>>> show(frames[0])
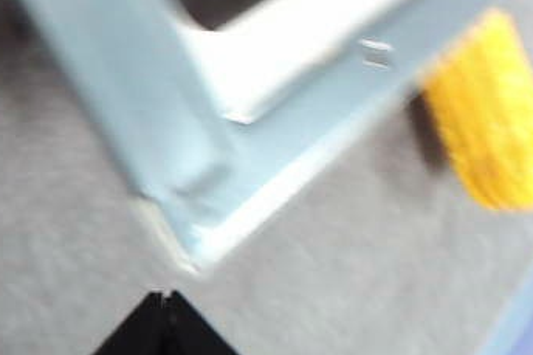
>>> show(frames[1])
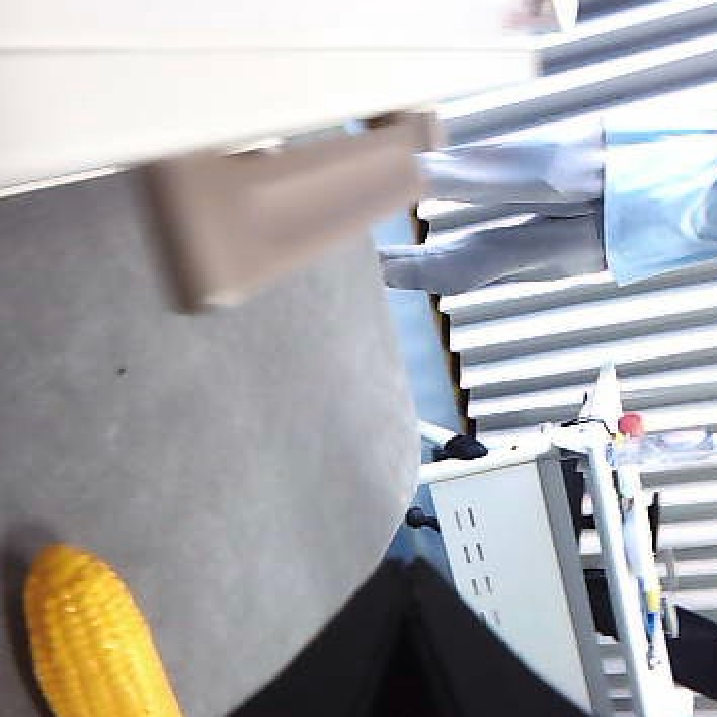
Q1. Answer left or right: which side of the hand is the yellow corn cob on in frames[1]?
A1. Left

